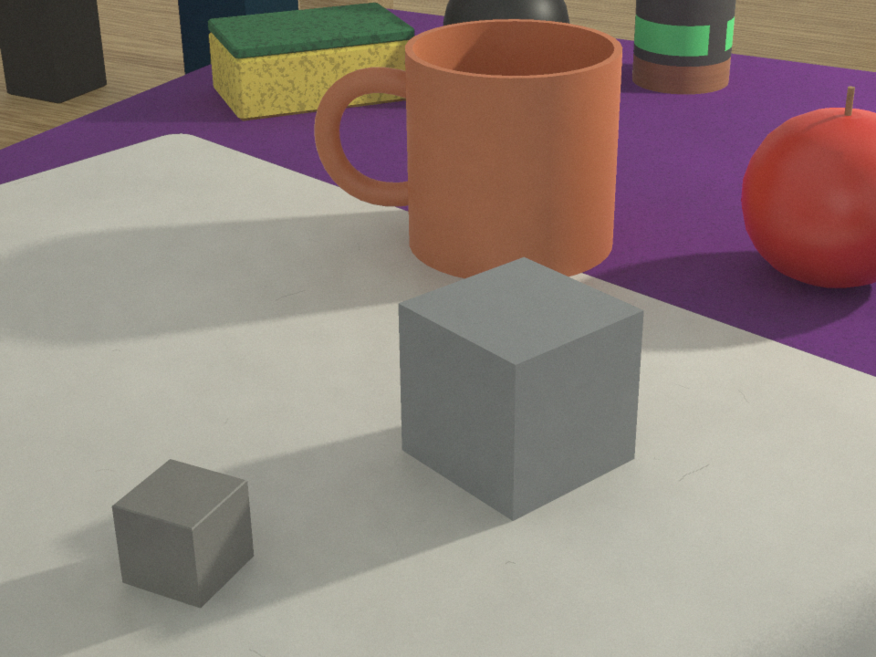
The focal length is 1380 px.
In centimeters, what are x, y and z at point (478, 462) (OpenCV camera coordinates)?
(1.1, 3.8, 38.9)

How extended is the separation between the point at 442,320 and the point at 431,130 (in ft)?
0.473

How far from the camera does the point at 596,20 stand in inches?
143.00

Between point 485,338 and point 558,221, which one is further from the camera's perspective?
point 558,221

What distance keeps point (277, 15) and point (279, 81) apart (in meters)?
0.060

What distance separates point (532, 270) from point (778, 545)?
4.23 inches

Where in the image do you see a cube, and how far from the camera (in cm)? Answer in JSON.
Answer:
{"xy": [183, 532], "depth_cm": 34.2}

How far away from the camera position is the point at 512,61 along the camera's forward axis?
56.5 cm

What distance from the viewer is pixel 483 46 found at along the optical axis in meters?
0.561

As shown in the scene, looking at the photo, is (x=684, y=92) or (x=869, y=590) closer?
(x=869, y=590)

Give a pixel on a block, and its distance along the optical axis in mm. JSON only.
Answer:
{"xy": [519, 383], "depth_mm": 366}

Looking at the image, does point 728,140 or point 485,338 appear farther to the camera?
point 728,140

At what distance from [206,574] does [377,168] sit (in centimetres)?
31.9

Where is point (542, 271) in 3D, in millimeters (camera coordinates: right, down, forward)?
(31, -17, 414)

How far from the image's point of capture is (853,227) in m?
0.480

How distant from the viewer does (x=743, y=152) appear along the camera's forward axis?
651 millimetres

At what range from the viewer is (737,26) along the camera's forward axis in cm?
356.8

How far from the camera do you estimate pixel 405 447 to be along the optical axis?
416 millimetres

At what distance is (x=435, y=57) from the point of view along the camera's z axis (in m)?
0.550
